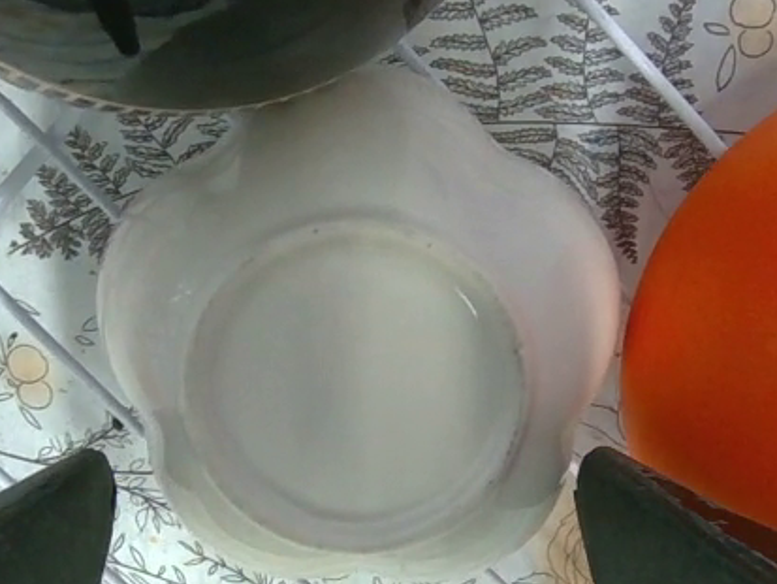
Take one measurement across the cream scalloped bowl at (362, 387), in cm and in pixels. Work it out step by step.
Real span ≈ 8.5 cm
Edge pixels: (149, 431), (606, 242)
Apparent span = √((606 − 149)² + (431 − 242)²) = 495 px
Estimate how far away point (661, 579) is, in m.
0.110
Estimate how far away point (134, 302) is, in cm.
13.9
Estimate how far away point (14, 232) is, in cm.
18.8
